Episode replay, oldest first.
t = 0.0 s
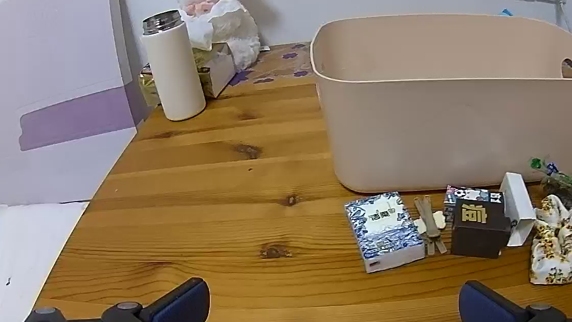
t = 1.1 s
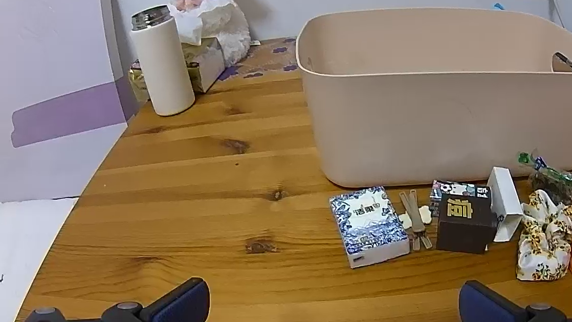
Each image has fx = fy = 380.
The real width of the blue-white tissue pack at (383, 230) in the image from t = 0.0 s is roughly 4.9 cm.
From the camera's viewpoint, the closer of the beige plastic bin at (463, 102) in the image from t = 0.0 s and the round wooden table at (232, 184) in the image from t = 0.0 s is the beige plastic bin.
